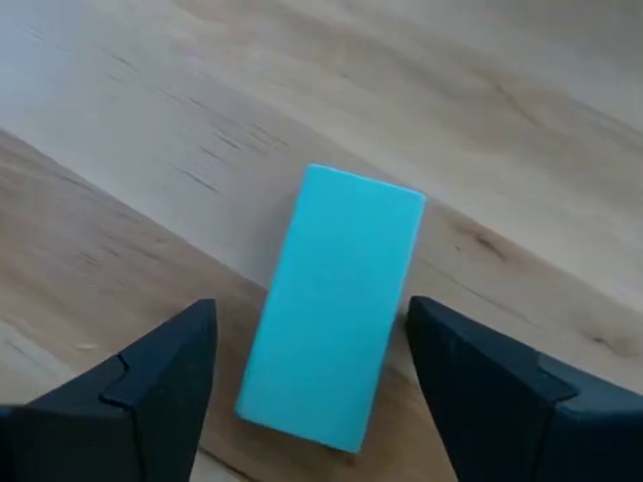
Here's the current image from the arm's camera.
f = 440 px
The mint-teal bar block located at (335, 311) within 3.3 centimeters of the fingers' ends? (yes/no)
Yes

